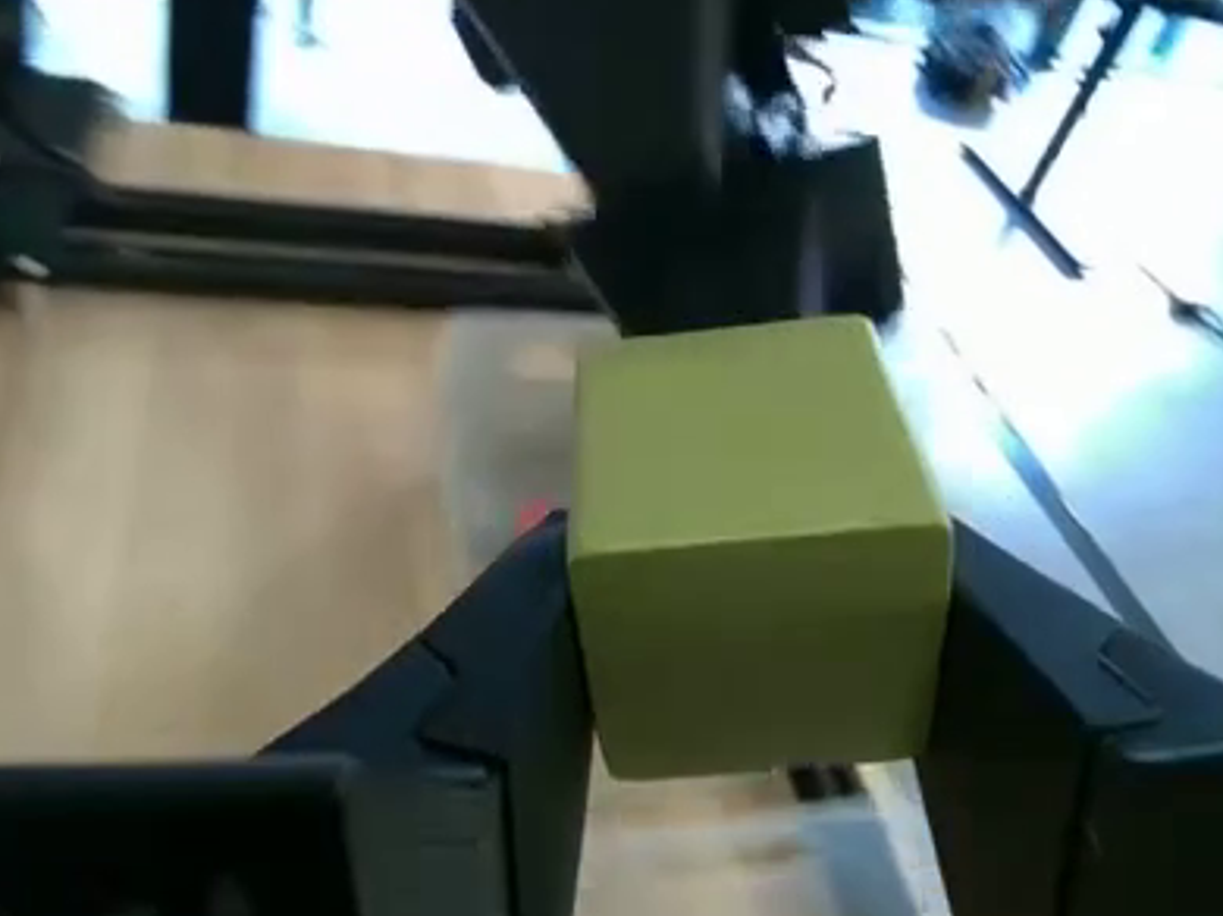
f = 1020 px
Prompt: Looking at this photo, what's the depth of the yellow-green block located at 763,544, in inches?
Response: I'd say 3.2 inches.

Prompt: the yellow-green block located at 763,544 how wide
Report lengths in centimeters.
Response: 3.0 centimeters wide.

